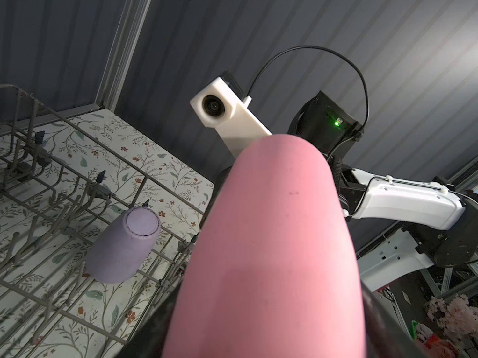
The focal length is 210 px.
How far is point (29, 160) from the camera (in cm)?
41.8
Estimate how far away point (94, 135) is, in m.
0.553
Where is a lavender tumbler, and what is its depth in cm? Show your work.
Pixel: (118, 252)
Edges: (104, 230), (143, 260)
Apparent size = √((143 - 104)² + (260 - 230)²) = 49 px
Real size ≈ 6.7 cm
Distance from the camera = focal length · real size / apparent size = 210 · 6.7 / 49 = 28.7 cm
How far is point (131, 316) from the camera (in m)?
0.349
